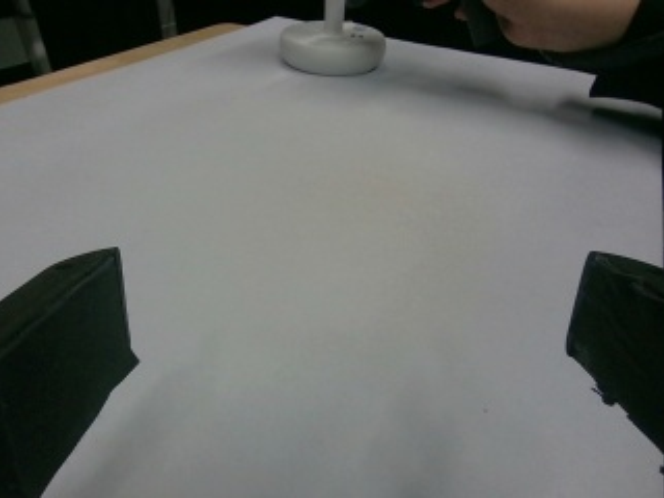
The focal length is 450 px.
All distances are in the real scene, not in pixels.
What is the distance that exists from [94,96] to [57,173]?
0.142m

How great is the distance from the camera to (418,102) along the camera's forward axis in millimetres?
436

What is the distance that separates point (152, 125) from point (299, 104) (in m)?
0.133

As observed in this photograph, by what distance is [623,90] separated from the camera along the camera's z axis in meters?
0.401

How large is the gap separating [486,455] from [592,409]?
0.176 feet

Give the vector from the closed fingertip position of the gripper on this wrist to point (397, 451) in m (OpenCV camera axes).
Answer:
(0.021, 0.068, 0.055)

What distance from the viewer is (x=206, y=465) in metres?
0.159

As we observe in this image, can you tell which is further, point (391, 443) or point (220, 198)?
point (220, 198)

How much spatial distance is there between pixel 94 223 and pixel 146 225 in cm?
3.1

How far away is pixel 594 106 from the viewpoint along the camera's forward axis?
45.0cm

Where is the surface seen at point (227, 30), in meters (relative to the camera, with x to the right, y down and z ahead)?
(-0.152, -0.317, 0.642)

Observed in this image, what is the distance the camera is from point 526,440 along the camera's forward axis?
176 mm

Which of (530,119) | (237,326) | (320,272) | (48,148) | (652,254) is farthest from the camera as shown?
(530,119)

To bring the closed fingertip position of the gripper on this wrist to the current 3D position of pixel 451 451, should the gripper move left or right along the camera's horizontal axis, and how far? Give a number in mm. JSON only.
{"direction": "right", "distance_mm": 42}

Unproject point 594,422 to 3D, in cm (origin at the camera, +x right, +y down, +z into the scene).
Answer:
(10.4, 6.9, 18.5)

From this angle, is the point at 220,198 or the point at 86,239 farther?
the point at 220,198

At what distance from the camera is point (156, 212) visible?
0.899 feet

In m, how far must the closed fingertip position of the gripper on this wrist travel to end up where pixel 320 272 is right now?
0.129

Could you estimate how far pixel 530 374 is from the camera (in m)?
0.201

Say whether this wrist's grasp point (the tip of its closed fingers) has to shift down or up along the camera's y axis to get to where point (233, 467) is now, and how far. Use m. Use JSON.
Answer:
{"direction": "down", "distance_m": 0.071}

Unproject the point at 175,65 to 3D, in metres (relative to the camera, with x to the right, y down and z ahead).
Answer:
(-0.173, -0.202, 0.485)

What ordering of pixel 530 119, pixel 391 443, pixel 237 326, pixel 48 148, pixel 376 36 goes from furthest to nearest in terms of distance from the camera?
pixel 376 36, pixel 530 119, pixel 48 148, pixel 237 326, pixel 391 443

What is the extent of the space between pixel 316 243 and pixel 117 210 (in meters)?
0.127

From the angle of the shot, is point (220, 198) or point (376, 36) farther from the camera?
point (376, 36)

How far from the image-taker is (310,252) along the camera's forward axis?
255 mm

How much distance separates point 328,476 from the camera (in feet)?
0.523

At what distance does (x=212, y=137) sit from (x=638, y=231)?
0.304 meters
